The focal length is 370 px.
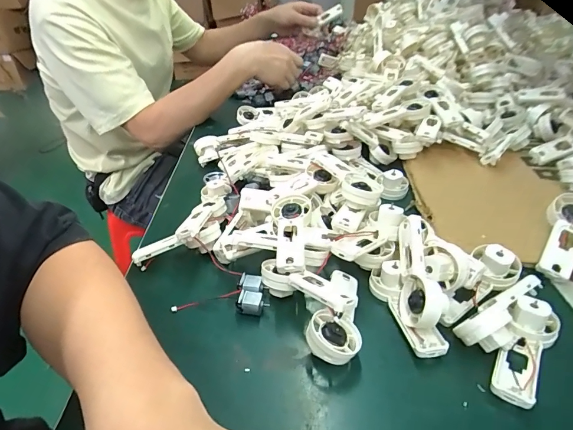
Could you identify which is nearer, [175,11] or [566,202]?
[566,202]

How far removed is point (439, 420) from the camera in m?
0.256

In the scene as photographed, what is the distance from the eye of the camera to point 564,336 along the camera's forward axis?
0.969 ft

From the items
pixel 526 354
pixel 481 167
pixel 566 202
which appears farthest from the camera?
pixel 481 167

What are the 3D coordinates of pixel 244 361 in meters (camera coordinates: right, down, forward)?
(-0.033, 0.112, 0.286)

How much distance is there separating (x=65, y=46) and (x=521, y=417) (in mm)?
774

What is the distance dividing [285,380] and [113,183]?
0.742 meters

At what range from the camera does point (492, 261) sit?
12.79 inches

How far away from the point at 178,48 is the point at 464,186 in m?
0.811

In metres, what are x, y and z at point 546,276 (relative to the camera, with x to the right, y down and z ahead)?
(0.224, 0.053, 0.343)

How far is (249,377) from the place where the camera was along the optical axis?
0.278 meters

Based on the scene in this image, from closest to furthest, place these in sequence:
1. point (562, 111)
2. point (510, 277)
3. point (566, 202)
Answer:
point (510, 277), point (566, 202), point (562, 111)

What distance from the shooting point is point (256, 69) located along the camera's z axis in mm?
650

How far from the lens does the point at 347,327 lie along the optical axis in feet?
0.952

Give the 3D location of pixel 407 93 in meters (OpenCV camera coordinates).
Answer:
(0.164, -0.166, 0.527)

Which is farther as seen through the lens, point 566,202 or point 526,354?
point 566,202

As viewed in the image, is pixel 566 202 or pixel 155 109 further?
pixel 155 109

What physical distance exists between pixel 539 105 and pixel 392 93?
200 mm

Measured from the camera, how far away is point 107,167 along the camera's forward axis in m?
0.851

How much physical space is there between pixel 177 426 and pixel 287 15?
33.68 inches

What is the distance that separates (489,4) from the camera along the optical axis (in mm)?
689

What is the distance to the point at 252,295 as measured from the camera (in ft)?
1.067
